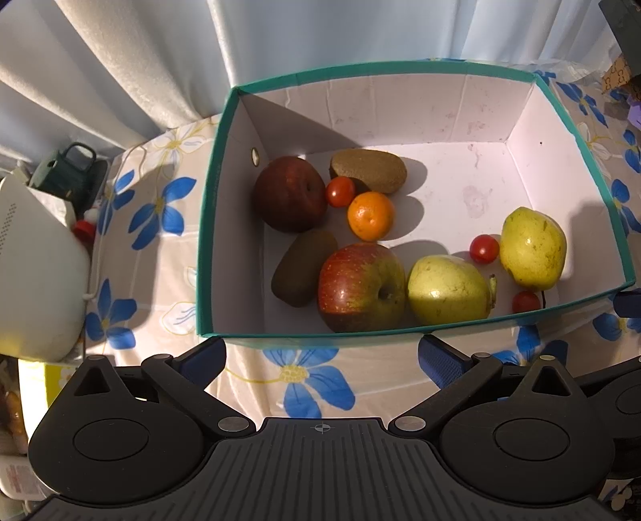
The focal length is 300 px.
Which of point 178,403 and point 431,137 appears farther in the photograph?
point 431,137

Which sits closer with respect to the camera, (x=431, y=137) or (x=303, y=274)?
(x=303, y=274)

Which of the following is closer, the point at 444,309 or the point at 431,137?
the point at 444,309

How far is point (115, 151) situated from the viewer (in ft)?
1.21

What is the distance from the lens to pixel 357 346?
0.777ft

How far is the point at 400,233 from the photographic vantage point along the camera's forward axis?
262 millimetres

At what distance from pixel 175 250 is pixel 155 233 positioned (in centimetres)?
4.3

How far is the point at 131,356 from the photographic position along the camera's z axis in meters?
0.26

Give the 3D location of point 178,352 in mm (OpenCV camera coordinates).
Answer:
(-138, 85, 258)

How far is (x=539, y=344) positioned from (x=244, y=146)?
0.32 metres

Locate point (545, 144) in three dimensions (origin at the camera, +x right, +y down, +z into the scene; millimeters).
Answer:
(212, -114, 207)

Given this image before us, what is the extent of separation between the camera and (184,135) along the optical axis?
0.36 m

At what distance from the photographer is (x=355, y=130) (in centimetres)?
27.6

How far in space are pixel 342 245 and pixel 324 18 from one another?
270mm

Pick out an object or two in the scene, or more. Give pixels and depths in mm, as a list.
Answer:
- teal box [208,241]: 172 mm
- dark apple [289,193]: 227 mm
- yellow pear [533,247]: 187 mm
- orange [371,215]: 235 mm

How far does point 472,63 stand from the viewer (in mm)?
189

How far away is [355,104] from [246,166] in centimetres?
11.3

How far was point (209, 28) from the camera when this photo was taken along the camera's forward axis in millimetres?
232
